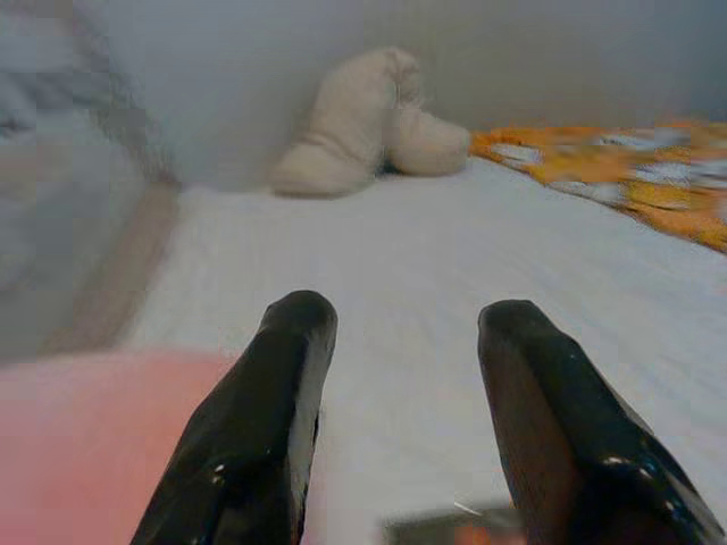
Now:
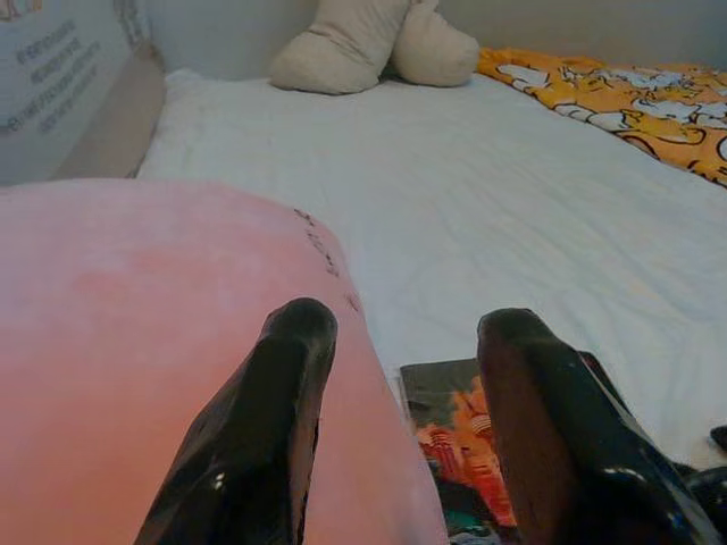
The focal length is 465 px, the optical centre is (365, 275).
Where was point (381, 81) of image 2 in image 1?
[378, 177]
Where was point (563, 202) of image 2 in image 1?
[556, 292]
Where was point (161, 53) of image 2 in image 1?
[176, 176]
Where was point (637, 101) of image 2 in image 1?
[634, 167]
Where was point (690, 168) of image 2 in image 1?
[692, 238]
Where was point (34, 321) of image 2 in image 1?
out of view
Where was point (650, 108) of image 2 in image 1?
[647, 173]
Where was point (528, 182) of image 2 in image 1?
[520, 272]
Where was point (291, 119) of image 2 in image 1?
[290, 228]
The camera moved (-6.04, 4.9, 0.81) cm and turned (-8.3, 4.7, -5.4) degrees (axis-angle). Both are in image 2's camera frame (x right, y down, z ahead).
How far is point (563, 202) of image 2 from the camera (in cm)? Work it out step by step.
Match in image 1: (556, 292)
Lens distortion: small
With the camera's turn undone = (556, 292) rotated by (8.3, -4.7, 5.4) degrees = (514, 241)
Shift in x = 514 - 563 = -49 px
Pixels from centre = 514 - 365 = 149 px
Depth = (focal length * move right - pixels from centre * move ahead) / shift = (465 * (-6.04) - 149 * 0.81) / (-49) = (-2808.6 - 120.69) / (-49) = -2929.29 / (-49) = 59.8 cm
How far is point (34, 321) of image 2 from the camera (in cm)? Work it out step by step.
Match in image 1: out of view, so can't triangulate
Depth by eye: about 14.6 cm
